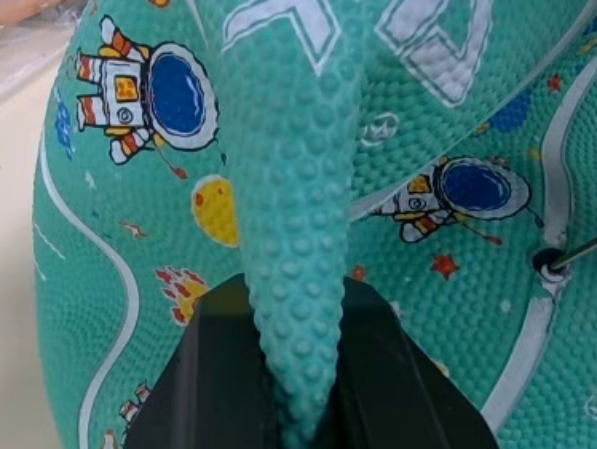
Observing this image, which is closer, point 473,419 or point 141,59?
point 473,419

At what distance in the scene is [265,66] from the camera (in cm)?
6.9

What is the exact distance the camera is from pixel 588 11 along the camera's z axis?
13.2 centimetres

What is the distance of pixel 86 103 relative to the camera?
122mm

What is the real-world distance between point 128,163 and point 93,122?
0.038 ft

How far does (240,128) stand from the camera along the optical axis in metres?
0.07

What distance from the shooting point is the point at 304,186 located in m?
0.07

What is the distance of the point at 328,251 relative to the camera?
0.07 metres

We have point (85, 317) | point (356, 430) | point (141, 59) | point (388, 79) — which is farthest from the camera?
point (85, 317)

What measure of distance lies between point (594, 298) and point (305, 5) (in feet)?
0.32

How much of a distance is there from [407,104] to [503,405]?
0.06m

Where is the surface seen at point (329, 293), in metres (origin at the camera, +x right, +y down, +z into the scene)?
(0.003, 0.007, 0.067)

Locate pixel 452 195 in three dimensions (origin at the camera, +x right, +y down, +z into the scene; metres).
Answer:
(0.033, -0.006, 0.144)

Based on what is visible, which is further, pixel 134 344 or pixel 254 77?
pixel 134 344

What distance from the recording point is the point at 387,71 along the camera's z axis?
8.4 cm

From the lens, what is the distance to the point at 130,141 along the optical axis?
11.9 cm

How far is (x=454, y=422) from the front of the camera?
2.51 inches

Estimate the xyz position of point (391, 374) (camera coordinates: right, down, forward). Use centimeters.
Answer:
(0.9, 1.5, 6.6)

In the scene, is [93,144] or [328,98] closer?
[328,98]

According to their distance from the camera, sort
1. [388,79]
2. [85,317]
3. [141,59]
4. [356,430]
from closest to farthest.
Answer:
[356,430] < [388,79] < [141,59] < [85,317]

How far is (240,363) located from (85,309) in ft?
0.29
